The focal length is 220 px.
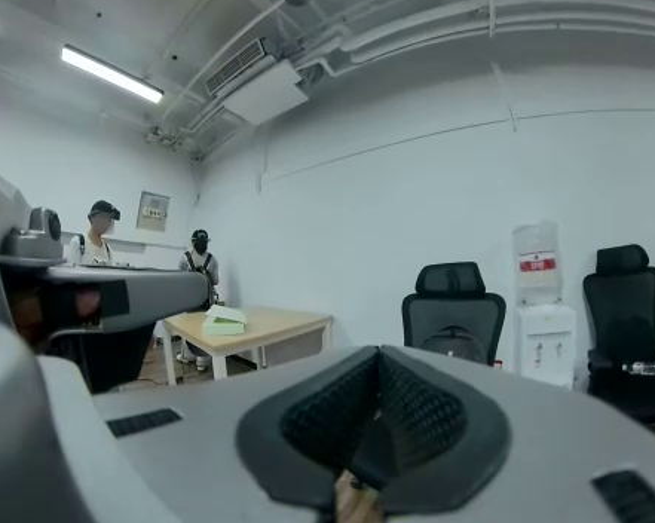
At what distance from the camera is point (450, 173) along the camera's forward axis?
133.1cm

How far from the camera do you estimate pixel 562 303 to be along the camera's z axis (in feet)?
2.636

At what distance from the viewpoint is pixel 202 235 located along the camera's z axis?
249.9cm

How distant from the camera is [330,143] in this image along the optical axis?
1988 mm

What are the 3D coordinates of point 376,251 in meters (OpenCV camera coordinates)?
(0.363, -0.070, 1.654)

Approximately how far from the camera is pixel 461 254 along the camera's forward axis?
1.287 m

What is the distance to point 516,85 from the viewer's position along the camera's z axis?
100.1 cm

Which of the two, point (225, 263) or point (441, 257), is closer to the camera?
point (441, 257)

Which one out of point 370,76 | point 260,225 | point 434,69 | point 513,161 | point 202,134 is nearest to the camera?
point 513,161

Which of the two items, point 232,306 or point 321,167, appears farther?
point 232,306

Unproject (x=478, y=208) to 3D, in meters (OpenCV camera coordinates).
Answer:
(0.974, -0.336, 1.220)

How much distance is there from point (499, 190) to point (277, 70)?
6.800ft

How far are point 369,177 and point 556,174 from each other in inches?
54.42

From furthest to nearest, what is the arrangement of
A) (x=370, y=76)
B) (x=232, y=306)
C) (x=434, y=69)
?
1. (x=232, y=306)
2. (x=370, y=76)
3. (x=434, y=69)

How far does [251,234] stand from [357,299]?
1.503 meters

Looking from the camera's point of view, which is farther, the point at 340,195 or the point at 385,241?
the point at 340,195

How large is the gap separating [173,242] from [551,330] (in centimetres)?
443.0

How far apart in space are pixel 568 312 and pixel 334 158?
6.761ft

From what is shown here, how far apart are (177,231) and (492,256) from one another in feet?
13.595

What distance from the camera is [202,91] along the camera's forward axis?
229.7cm

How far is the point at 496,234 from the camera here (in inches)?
45.31

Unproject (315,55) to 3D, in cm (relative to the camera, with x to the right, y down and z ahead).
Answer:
(-18.5, -168.1, 146.2)

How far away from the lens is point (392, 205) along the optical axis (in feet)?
5.205
